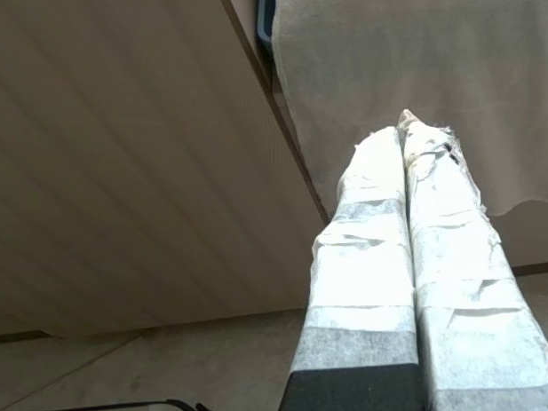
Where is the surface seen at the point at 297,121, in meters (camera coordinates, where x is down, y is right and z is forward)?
(-0.063, 0.018, 0.426)

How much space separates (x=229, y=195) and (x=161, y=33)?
7.19 inches

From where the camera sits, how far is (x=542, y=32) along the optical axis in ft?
1.122

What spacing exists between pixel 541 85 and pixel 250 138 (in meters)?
0.215

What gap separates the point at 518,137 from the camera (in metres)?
0.426

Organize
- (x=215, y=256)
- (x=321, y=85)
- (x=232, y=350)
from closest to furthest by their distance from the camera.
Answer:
1. (x=321, y=85)
2. (x=215, y=256)
3. (x=232, y=350)

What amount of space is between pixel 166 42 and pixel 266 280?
1.141 feet

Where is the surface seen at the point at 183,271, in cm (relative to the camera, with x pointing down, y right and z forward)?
(6.9, -9.3, 62.6)

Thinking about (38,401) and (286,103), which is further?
(38,401)

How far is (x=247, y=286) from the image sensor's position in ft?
2.154

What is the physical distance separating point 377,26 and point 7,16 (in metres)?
0.216

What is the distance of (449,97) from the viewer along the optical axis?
0.397m

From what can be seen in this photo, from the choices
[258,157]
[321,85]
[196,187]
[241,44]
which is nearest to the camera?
[241,44]

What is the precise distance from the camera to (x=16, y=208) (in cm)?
52.1

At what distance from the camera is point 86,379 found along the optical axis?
811 millimetres

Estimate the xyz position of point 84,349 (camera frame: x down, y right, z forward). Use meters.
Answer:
(0.196, -0.255, 0.836)

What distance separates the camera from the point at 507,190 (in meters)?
0.483

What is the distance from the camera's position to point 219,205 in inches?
20.06

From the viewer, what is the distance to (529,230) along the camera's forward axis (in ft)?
1.877

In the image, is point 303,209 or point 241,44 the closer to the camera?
point 241,44

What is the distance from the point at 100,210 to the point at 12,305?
0.259m

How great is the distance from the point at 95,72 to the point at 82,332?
19.44 inches

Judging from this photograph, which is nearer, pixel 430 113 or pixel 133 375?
pixel 430 113
